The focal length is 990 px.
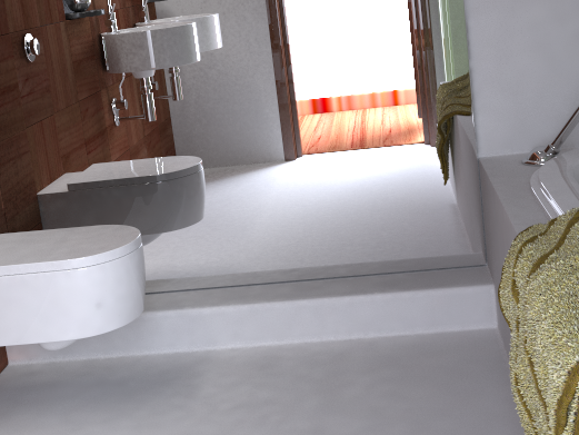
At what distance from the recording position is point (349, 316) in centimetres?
284

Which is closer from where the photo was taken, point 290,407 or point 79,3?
point 290,407

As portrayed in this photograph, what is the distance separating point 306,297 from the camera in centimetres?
286

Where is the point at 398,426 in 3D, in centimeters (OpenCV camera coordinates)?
(25, 48, 231)

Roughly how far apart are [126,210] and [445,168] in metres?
0.96

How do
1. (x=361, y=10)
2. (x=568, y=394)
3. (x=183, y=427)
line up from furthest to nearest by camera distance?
(x=361, y=10)
(x=183, y=427)
(x=568, y=394)

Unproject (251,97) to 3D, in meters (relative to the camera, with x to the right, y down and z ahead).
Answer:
(-0.11, -0.35, 2.86)

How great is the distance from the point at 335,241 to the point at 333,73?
50 cm

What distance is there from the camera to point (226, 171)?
2.92 metres

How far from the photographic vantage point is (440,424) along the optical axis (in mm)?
2292

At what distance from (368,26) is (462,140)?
428 mm

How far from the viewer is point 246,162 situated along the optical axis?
9.54 feet

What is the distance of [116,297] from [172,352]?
0.52m

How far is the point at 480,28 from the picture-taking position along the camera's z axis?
2.77 m

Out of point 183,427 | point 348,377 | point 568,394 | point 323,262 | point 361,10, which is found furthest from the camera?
point 323,262

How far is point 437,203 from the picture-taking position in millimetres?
2894

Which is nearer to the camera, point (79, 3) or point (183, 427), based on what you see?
point (183, 427)

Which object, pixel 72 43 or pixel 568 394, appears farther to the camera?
pixel 72 43

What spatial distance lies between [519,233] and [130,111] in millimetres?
1304

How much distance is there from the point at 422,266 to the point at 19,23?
1.39 metres

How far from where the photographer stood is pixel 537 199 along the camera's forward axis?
2313mm

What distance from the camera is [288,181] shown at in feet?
9.56

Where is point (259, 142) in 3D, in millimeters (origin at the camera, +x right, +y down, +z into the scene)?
(-88, -219, 2890)
